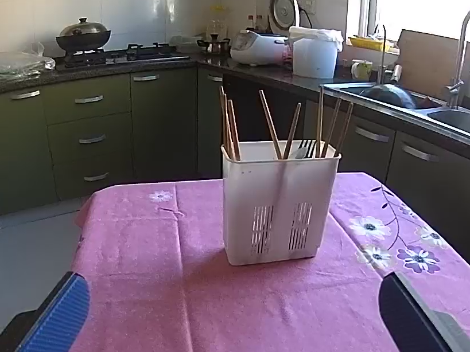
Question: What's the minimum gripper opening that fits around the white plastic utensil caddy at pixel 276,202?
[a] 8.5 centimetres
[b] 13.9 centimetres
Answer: b

